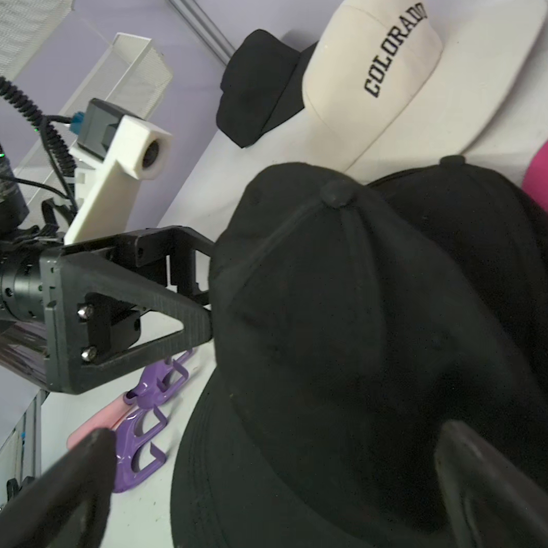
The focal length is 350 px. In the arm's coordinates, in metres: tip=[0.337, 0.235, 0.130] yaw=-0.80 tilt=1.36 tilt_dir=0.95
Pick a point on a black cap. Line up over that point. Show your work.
Black cap: at (364, 346)
Spot straight below the gripper: (445, 527)
Gap right in the image ≈ 0.018 m (measured parallel to the ground, though from here the point appears left of the landing spot)
Gap up in the image ≈ 0.036 m
Image right, in the arm's axes = (cos(yaw), sin(yaw)) = (cos(-0.80), sin(-0.80)) = (0.697, -0.717)
Image up, in the arm's axes = (-sin(yaw), cos(yaw)) = (0.717, 0.697)
Move = gap right × image right + gap up × image up = 0.018 × (0.697, -0.717) + 0.036 × (0.717, 0.697) = (0.038, 0.012) m
Goal = tip + move = (0.337, 0.235) + (0.038, 0.012) = (0.375, 0.247) m
Length of the move = √(0.038² + 0.012²) = 0.040 m
Already lined up (within 0.02 m)? 0.040 ≥ 0.02, so no
